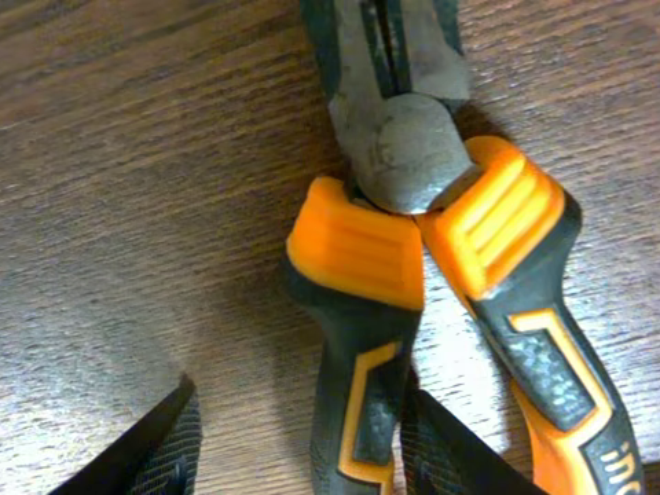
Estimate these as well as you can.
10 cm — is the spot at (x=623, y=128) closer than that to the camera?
yes
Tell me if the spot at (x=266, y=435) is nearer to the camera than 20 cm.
yes
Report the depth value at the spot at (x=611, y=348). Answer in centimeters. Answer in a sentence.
The camera is 9.7 cm from the spot at (x=611, y=348).
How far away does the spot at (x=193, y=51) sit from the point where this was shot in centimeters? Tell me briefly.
About 6.6 cm from the camera.
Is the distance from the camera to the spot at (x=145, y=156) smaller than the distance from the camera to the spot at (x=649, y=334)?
yes
